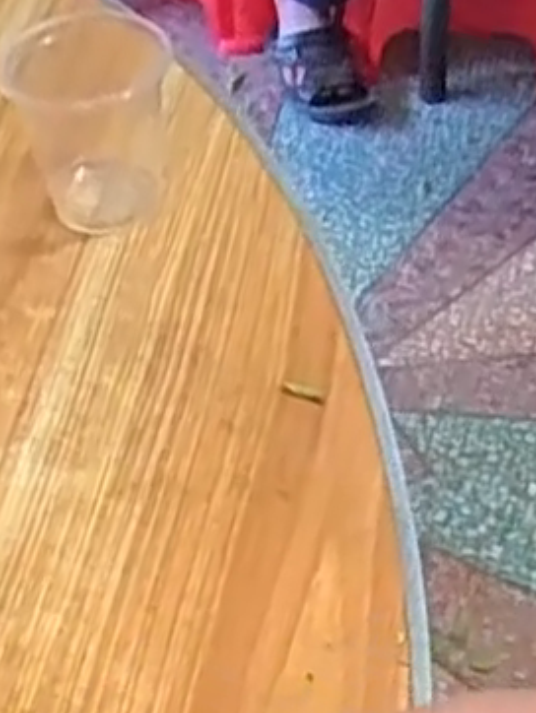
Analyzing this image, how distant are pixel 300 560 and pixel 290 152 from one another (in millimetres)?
1308

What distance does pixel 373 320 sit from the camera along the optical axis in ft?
4.660

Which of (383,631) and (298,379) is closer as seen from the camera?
(383,631)

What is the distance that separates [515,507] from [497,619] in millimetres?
131

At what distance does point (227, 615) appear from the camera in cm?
35.9

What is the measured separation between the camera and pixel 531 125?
1617 mm

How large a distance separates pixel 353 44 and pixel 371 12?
54mm

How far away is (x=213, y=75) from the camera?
176.5 cm

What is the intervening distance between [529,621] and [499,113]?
0.754 metres

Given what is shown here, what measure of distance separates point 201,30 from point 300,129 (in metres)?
0.246

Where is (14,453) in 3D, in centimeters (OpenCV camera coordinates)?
(-8.4, 3.2, 40.5)

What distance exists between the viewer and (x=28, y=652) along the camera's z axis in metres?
0.355

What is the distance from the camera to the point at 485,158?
1.586 meters

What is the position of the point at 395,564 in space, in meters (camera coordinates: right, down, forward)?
(0.038, 0.062, 0.370)

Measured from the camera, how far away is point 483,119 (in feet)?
5.369

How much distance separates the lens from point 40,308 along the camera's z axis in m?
0.454

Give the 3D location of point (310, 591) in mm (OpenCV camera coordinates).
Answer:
(12, 69, 364)

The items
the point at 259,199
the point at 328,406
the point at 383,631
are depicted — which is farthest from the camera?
the point at 259,199

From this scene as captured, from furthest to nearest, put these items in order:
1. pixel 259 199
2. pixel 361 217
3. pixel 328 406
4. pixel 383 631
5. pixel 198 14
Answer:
1. pixel 198 14
2. pixel 361 217
3. pixel 259 199
4. pixel 328 406
5. pixel 383 631

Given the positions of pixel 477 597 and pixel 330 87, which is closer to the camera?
pixel 477 597

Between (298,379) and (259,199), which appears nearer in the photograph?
(298,379)

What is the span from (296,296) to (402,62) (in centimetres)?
123.0

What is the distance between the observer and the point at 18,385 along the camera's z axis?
0.426 metres
